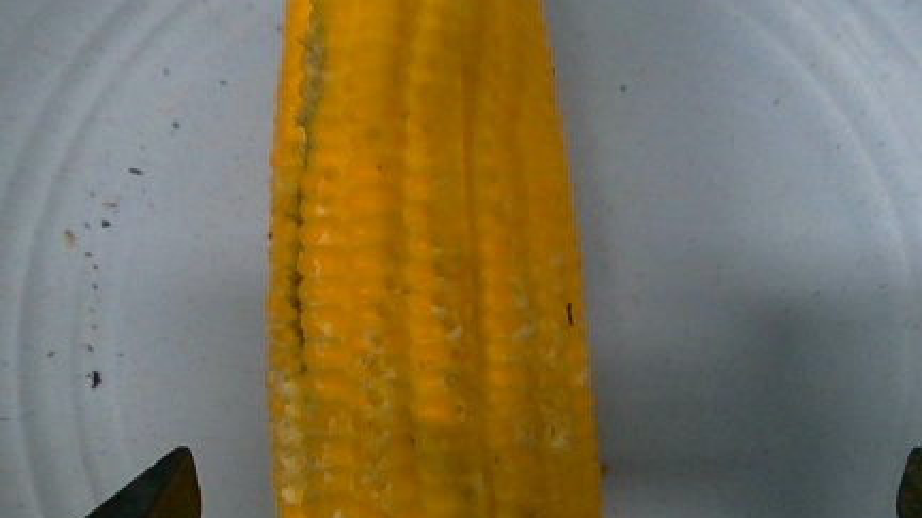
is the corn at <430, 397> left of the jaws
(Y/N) Y.
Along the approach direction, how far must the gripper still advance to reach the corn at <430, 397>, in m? 0.012
